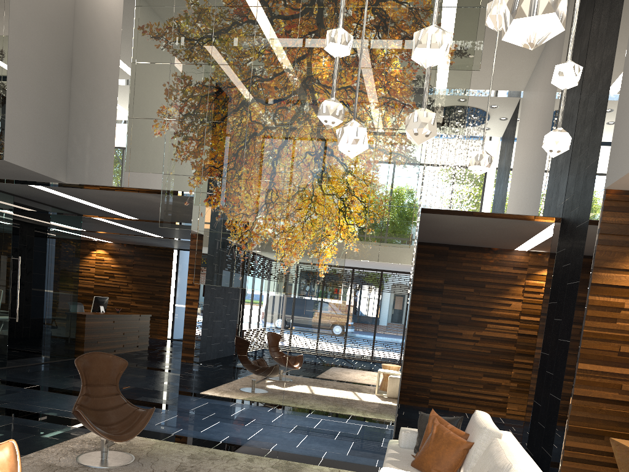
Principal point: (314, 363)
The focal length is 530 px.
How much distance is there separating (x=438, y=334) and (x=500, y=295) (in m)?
1.18

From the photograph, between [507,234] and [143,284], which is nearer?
[507,234]

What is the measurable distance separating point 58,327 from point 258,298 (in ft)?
17.2

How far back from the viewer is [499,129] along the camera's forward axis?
5882 mm

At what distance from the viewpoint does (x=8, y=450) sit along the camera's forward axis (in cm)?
331

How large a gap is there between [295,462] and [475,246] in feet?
17.7

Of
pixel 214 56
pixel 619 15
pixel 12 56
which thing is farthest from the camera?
pixel 12 56

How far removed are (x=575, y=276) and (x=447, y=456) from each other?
249cm

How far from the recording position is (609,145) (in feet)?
14.9

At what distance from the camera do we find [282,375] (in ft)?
21.7

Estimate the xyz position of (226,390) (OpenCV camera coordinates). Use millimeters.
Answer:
(-1127, 348, 6773)

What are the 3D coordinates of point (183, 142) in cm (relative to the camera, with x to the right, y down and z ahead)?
(-140, -235, 564)

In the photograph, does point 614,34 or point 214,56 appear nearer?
point 614,34

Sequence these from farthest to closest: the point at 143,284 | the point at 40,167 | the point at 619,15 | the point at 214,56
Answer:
the point at 143,284 → the point at 40,167 → the point at 214,56 → the point at 619,15

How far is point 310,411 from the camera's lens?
6.59 meters

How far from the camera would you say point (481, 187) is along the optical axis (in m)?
5.97

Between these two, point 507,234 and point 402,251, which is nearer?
point 402,251

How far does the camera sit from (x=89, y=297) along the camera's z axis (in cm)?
1671

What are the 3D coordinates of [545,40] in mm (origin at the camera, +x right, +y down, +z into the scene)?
(156, -218, 358)

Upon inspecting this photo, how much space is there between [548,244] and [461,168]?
256 cm

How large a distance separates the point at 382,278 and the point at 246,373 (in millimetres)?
2072

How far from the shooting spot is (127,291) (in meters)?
16.5

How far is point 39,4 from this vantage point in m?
6.13
